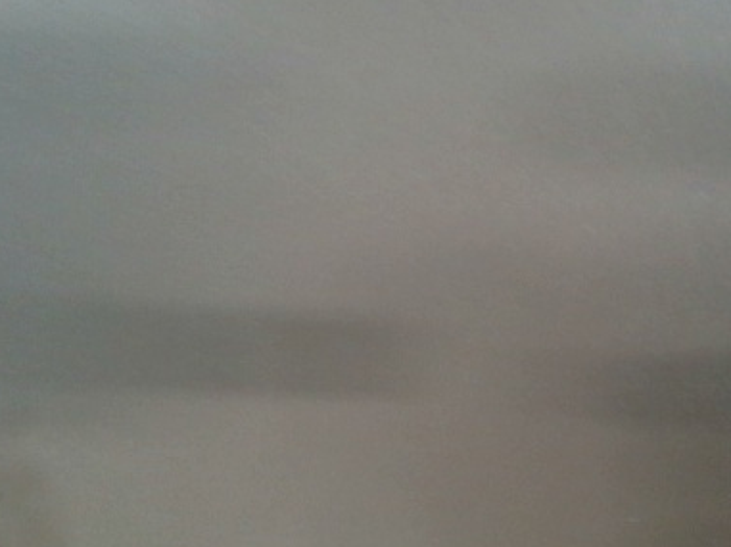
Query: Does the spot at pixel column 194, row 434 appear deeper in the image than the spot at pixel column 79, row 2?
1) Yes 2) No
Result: 1)
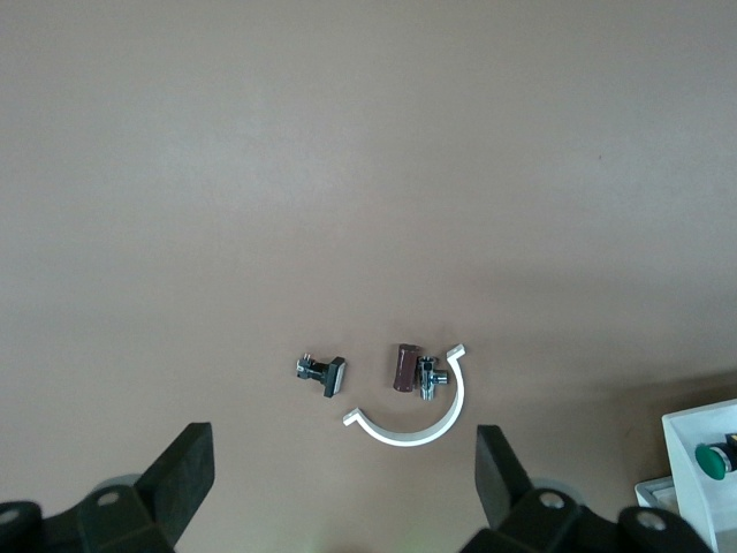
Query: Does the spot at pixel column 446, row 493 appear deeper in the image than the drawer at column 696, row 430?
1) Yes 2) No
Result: 1)
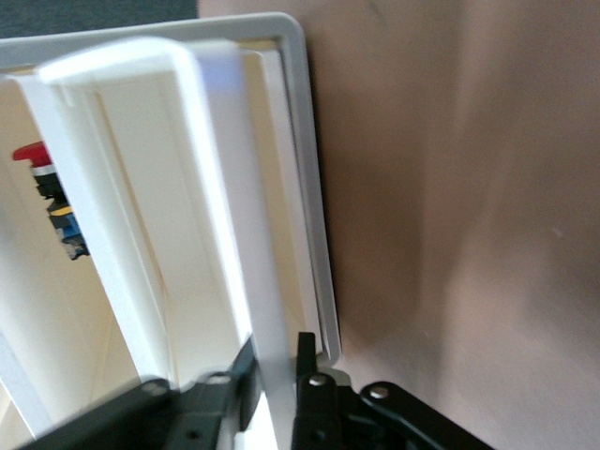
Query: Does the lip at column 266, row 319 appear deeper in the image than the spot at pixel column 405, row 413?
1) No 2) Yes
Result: 2)
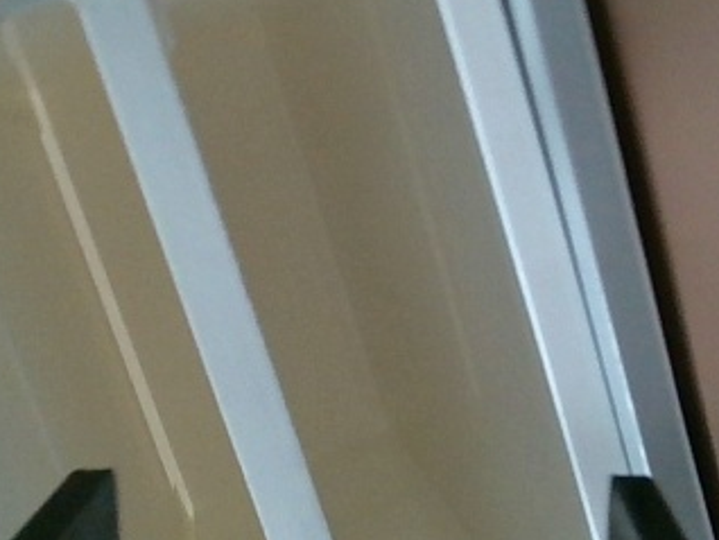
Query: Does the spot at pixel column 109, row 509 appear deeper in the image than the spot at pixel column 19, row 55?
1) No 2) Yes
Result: 1)
